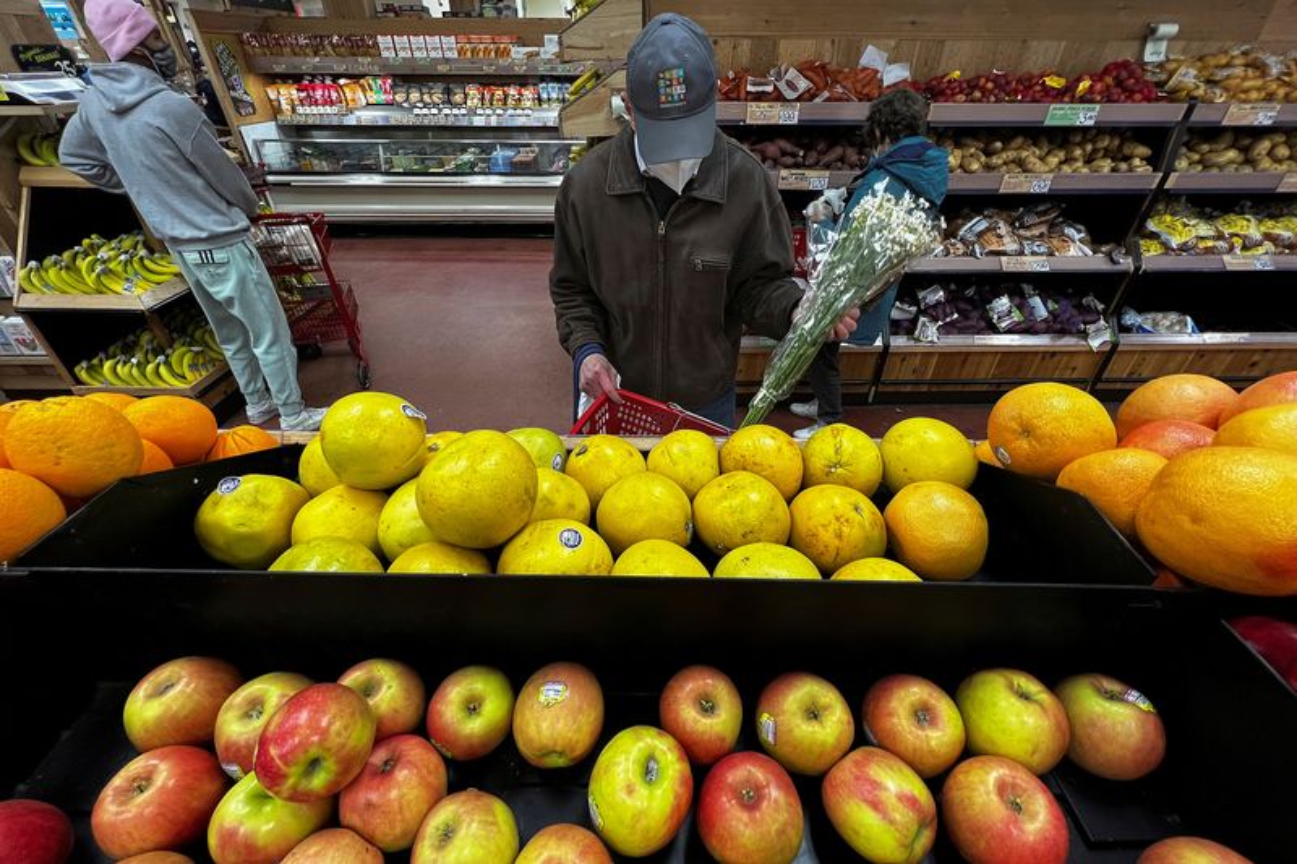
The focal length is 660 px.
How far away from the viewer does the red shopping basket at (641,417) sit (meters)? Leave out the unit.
1.195
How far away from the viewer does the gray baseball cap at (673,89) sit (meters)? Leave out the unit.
0.982
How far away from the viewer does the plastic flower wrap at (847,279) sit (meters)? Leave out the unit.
0.929
